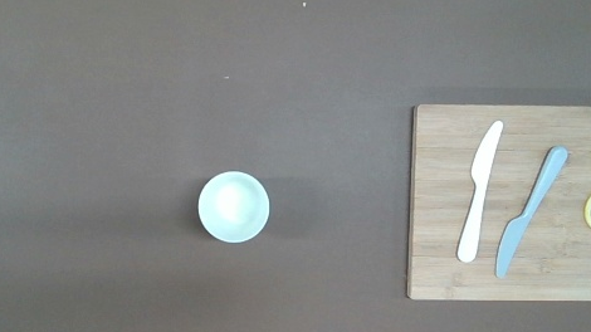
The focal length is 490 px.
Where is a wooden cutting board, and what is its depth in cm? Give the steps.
Pixel: (563, 262)
Endpoints: (539, 299), (541, 107)
Size in pixels = √((541 - 539)² + (299 - 107)²) = 192 px
Actual size ≈ 23.6 cm
Depth = focal length × actual size / size in pixels = 490 × 23.6 / 192 = 60.2 cm
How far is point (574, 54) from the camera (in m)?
0.585
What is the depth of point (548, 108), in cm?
58.0
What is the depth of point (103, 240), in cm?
60.7
